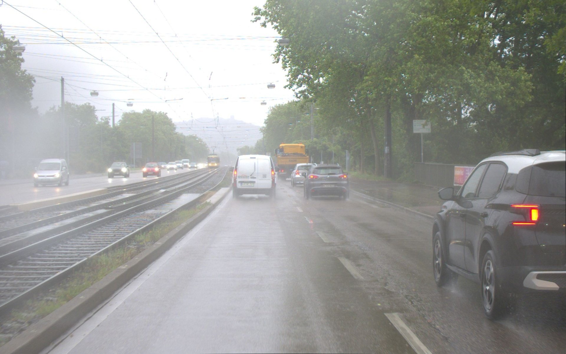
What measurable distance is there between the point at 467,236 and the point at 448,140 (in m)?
49.0

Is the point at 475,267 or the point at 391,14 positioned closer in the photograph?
the point at 475,267

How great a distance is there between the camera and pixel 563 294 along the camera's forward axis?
27.3 ft

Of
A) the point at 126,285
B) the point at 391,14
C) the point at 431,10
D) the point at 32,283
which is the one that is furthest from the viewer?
the point at 391,14

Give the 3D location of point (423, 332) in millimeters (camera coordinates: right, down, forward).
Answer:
(1251, 1390, 8906)

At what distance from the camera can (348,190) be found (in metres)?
39.5

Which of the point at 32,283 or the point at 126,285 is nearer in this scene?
the point at 126,285

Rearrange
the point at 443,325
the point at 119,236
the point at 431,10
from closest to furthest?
the point at 443,325
the point at 119,236
the point at 431,10

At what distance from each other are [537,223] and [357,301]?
280 centimetres

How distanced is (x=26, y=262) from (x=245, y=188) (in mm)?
22835

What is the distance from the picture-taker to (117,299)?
1088cm

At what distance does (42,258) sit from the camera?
17812mm

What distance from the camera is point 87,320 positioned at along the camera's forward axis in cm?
933

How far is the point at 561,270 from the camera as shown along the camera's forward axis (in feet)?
27.7

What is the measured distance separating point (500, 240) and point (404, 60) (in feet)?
145

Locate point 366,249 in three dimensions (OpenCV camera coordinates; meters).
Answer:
(1.48, 1.30, 17.52)

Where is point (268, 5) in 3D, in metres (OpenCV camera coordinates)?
(-0.66, -8.96, 54.33)

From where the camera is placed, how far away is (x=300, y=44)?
199ft

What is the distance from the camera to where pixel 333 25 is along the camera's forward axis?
183ft

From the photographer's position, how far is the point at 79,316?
920 centimetres

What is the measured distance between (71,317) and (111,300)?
1825 mm

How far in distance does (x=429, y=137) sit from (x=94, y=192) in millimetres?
23287

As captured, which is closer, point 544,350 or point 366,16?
point 544,350
